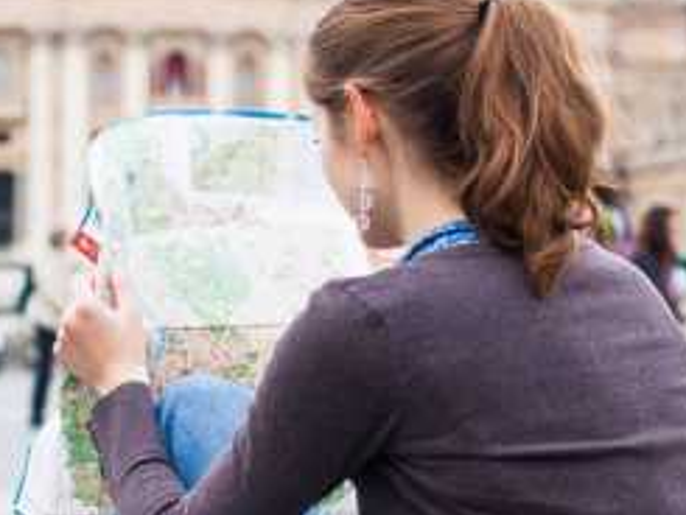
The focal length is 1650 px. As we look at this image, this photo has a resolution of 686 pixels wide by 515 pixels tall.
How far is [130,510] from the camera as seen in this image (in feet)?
7.30

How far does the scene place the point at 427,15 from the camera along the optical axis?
2069 millimetres

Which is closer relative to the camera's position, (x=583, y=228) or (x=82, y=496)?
(x=583, y=228)

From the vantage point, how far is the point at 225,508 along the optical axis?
2.08m

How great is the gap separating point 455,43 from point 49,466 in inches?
38.0

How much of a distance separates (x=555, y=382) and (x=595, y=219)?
0.23m

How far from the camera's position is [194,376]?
8.15 feet

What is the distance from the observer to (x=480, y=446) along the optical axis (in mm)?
1959

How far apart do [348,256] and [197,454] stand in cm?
56

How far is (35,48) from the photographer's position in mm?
68317

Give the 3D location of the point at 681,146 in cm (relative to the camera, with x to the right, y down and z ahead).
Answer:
(1179, -384, 5901)

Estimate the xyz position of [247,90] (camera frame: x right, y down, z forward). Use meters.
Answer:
(-4.07, -7.07, 70.38)

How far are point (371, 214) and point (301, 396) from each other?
0.35 meters

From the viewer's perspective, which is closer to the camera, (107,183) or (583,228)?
(583,228)

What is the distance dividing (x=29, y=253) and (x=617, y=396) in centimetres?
6625

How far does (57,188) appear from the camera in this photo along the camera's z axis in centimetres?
6713

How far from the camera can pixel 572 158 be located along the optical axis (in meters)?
2.02

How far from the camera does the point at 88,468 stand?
2.54 m

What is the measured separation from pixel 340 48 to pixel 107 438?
2.13 feet

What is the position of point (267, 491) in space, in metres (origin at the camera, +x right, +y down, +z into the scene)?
(-0.09, 0.29, 2.04)

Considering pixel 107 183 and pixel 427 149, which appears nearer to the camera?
pixel 427 149
